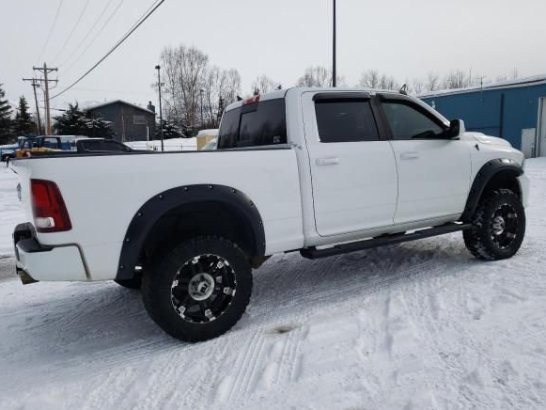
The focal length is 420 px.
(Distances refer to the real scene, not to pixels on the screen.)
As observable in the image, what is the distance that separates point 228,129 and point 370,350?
291 centimetres

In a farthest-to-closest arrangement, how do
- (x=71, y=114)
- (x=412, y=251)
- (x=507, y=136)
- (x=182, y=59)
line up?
(x=182, y=59), (x=71, y=114), (x=507, y=136), (x=412, y=251)

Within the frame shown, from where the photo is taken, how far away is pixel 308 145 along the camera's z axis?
12.3 feet

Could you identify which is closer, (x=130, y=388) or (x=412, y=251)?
(x=130, y=388)

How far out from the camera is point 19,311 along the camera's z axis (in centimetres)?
420

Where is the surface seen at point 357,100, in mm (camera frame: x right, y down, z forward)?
(851, -1054, 4248)

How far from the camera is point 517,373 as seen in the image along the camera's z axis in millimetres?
2611

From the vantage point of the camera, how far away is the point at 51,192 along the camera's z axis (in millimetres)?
2753

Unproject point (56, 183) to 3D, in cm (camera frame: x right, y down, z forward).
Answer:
(-141, -14, 274)

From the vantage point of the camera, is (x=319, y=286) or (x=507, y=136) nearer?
(x=319, y=286)

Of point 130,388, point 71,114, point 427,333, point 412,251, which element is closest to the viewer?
point 130,388

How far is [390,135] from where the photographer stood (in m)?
4.28

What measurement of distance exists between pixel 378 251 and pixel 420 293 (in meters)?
1.68

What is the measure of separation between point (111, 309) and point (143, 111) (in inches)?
2444

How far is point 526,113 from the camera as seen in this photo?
22598 millimetres

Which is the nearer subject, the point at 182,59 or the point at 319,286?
the point at 319,286

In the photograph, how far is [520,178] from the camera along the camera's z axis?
526 centimetres

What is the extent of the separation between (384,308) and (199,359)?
1705 millimetres

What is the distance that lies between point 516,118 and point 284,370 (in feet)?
81.7

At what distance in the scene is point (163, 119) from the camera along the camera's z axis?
62.1 meters

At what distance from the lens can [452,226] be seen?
472cm

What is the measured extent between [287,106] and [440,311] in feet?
7.44

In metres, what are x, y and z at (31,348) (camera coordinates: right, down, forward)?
(-1.97, 1.17, 3.42)
